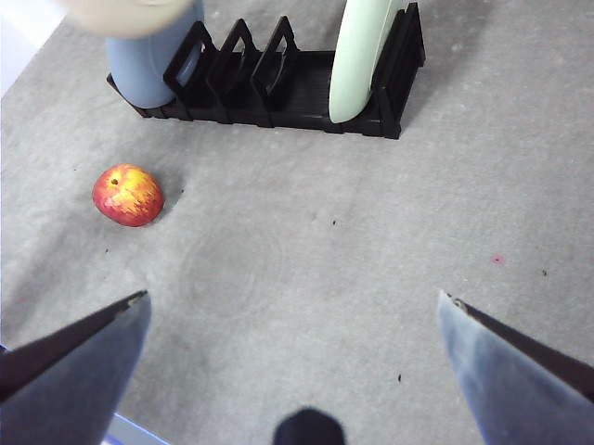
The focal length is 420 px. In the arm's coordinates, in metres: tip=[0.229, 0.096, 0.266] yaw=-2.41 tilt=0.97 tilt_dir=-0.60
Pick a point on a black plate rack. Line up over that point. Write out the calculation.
Black plate rack: pixel (271, 87)
Spot straight below the gripper: (403, 415)
Error right in the picture ≈ -0.113 m
Error up in the picture ≈ 0.371 m
Picture right, in the arm's axes = (cos(yaw), sin(yaw)) = (cos(-2.41), sin(-2.41)) = (-0.744, -0.668)
Picture up, in the arm's axes = (-sin(yaw), cos(yaw)) = (0.668, -0.744)
Move = error right · picture right + error up · picture up = -0.113 · (-0.744, -0.668) + 0.371 · (0.668, -0.744) = (0.332, -0.201) m
Target = tip + move = (0.229, 0.096) + (0.332, -0.201) = (0.561, -0.105) m
Distance to move = √(0.332² + (-0.201)²) = 0.388 m
Lined up before the move (within 0.02 m)? 0.388 ≥ 0.02, so no
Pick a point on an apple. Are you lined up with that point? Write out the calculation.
Apple: pixel (126, 194)
Spot straight below the gripper: (403, 415)
Error right in the picture ≈ -0.278 m
Error up in the picture ≈ 0.231 m
Picture right, in the arm's axes = (cos(yaw), sin(yaw)) = (cos(-2.41), sin(-2.41)) = (-0.744, -0.668)
Picture up, in the arm's axes = (-sin(yaw), cos(yaw)) = (0.668, -0.744)
Move = error right · picture right + error up · picture up = -0.278 · (-0.744, -0.668) + 0.231 · (0.668, -0.744) = (0.361, 0.014) m
Target = tip + move = (0.229, 0.096) + (0.361, 0.014) = (0.590, 0.110) m
Distance to move = √(0.361² + 0.014²) = 0.361 m
Lined up (within 0.02 m)? 0.361 ≥ 0.02, so no
